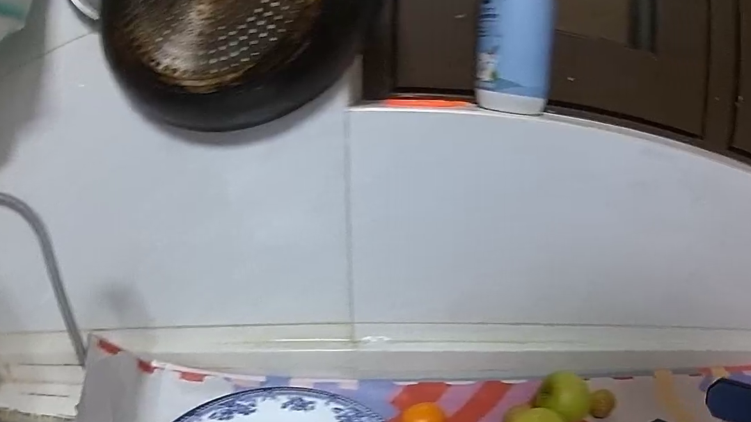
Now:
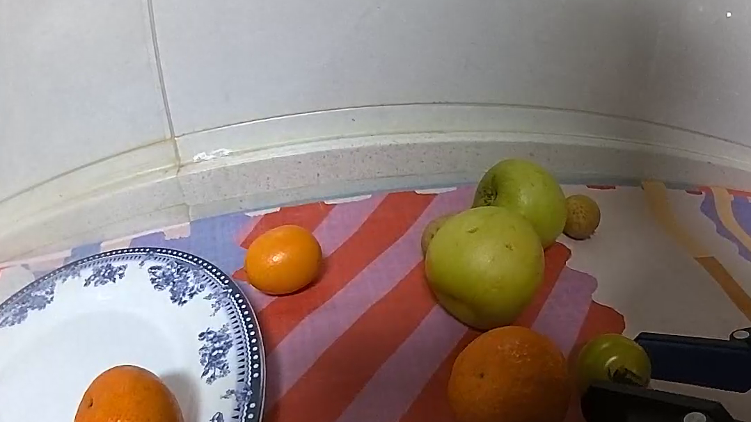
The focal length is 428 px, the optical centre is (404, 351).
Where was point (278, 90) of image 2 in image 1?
[424, 307]
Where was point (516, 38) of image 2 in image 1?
[575, 281]
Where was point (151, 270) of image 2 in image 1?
[335, 410]
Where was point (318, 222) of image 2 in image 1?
[440, 395]
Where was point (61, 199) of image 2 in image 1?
[262, 341]
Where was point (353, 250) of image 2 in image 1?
[461, 417]
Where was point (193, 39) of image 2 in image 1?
[376, 265]
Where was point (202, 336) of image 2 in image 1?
out of view
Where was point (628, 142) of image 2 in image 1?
[646, 344]
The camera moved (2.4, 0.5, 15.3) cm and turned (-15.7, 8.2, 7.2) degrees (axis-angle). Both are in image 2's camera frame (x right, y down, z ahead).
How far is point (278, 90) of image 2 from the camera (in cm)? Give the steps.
Same point in image 1: (424, 307)
Lens distortion: too large to triangulate
Depth by eye ≈ 19.4 cm
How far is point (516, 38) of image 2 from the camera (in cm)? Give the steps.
Same point in image 1: (575, 281)
Lens distortion: too large to triangulate
Depth by eye ≈ 19.4 cm
